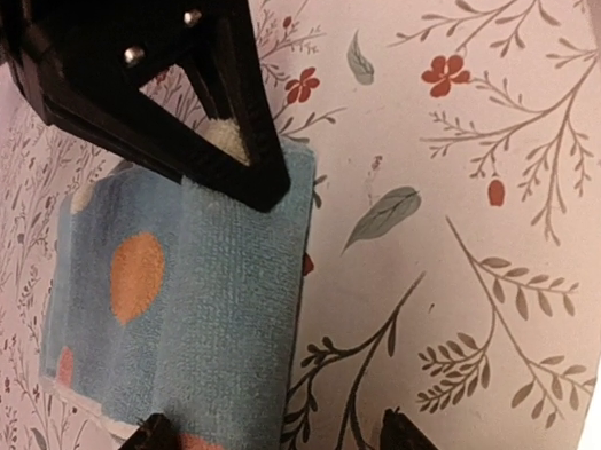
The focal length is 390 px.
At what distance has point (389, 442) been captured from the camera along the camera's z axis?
8.6 cm

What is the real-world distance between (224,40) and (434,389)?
0.397ft

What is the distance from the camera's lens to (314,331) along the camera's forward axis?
0.129 m

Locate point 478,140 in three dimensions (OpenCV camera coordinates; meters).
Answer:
(0.058, -0.028, 0.116)

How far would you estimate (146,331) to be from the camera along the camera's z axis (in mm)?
146

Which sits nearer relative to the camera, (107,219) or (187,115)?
(107,219)

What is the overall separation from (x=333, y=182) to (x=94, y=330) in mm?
136

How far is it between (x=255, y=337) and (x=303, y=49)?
0.427 ft

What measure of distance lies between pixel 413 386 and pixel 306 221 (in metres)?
0.067

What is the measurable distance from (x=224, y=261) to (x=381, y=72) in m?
0.094

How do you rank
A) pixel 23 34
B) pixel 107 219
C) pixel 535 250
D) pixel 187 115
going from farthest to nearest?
pixel 187 115
pixel 107 219
pixel 535 250
pixel 23 34

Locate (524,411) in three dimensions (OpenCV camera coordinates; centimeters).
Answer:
(6.2, 5.0, 8.7)

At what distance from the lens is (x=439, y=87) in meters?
0.129

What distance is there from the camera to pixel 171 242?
5.98 inches

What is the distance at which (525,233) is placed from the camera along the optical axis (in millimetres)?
101

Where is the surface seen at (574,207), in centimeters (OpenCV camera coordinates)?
(7.9, -0.5, 9.5)

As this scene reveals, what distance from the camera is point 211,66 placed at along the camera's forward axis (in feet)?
0.410

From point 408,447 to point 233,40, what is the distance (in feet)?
0.383

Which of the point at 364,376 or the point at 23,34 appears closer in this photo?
the point at 23,34

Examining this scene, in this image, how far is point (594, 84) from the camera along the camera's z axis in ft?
0.321

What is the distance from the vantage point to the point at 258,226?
4.87 inches

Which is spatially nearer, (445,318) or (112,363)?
(445,318)

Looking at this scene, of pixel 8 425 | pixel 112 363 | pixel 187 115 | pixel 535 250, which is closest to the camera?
pixel 535 250
